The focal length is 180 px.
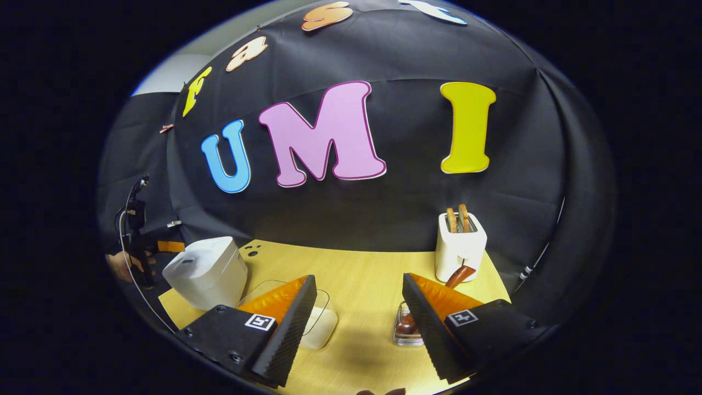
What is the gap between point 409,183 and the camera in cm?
47.0

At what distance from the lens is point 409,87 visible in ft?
1.05

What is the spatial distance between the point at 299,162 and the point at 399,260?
48.4cm

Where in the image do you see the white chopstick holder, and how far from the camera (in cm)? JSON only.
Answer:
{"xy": [459, 249], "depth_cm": 34.0}

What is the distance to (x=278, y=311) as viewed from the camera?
3.14 inches

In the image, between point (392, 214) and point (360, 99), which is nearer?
point (360, 99)

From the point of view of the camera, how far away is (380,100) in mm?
355

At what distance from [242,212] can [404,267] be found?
0.70 metres

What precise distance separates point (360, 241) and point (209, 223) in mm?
809

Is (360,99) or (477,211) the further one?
(477,211)

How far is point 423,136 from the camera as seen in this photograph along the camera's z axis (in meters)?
0.39

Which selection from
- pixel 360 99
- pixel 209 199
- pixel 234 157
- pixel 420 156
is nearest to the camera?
pixel 360 99

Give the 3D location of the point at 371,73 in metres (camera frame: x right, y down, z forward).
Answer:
(0.047, -0.367, 0.321)

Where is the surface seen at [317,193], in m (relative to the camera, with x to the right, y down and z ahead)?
(-0.111, -0.033, 0.539)

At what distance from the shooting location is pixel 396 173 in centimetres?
45.7

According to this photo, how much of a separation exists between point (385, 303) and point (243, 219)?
0.70 metres

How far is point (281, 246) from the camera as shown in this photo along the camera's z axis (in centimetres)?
76.4

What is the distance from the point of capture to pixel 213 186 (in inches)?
23.83
